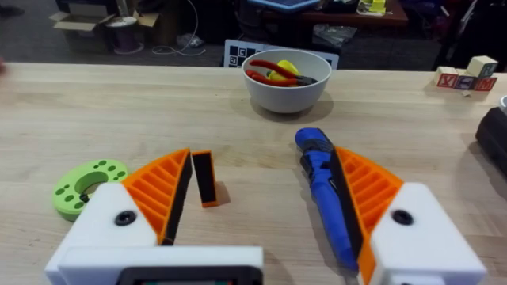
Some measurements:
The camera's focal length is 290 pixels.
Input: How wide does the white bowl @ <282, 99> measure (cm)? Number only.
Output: 12.8
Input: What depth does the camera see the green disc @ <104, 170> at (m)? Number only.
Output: 0.373
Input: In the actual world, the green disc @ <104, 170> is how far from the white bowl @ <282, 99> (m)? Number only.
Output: 0.268
